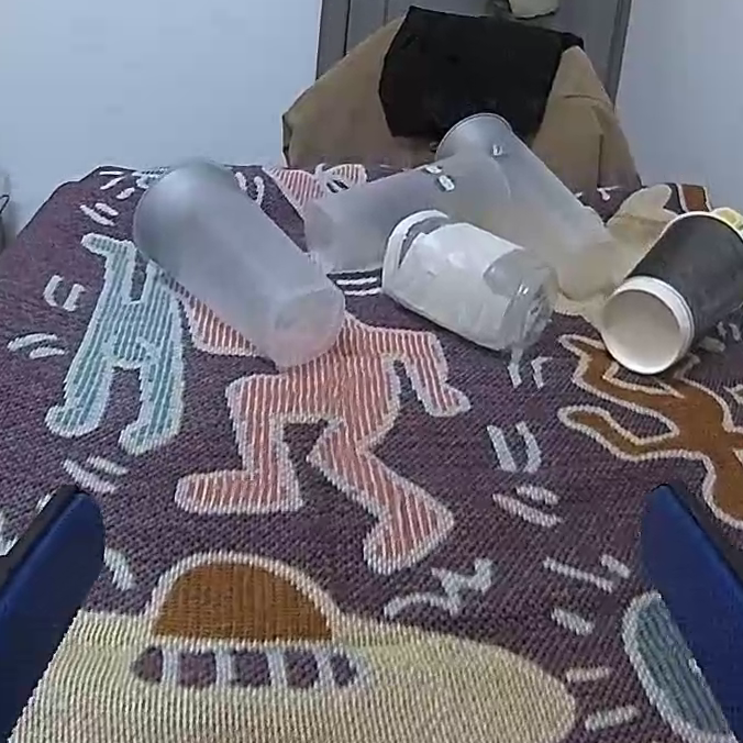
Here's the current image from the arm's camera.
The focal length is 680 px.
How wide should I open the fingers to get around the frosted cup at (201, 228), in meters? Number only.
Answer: 0.067
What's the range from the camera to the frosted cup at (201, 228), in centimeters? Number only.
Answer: 42.2
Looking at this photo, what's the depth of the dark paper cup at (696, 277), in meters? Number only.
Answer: 0.425
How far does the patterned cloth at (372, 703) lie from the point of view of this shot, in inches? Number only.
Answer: 8.3
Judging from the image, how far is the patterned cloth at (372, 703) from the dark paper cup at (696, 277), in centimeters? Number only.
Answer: 34.8
